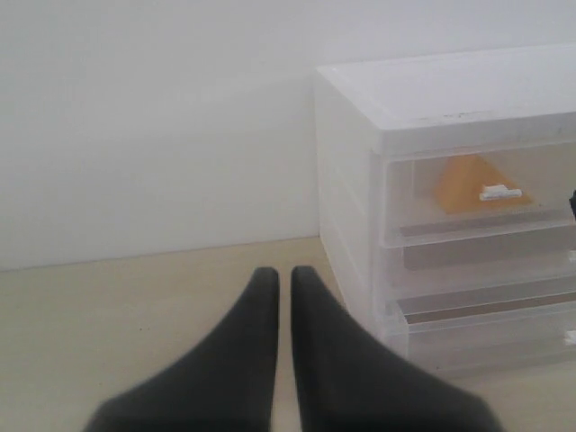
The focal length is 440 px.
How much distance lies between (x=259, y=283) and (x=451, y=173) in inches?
11.82

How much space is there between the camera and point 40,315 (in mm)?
527

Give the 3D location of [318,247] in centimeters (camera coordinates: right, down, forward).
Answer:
(4.4, 7.2, 61.5)

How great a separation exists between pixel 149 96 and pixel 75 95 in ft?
0.269

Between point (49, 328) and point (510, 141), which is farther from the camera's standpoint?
point (49, 328)

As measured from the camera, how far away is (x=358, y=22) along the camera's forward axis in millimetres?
498

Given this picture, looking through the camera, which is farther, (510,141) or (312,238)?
(312,238)

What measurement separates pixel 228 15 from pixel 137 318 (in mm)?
353

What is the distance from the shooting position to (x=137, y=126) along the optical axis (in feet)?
1.741

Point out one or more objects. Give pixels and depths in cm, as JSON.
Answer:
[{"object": "sponge", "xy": [467, 182], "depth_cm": 37.1}]

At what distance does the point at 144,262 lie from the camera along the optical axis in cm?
61.4

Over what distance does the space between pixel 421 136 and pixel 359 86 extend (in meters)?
0.126

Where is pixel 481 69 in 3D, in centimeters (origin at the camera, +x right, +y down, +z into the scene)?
(19.8, -12.8, 45.5)

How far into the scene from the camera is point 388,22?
0.502 metres

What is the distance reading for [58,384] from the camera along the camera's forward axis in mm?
431

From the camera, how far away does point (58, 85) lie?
19.67 inches

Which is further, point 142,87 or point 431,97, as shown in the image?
point 142,87

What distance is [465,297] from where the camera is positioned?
1.296 ft
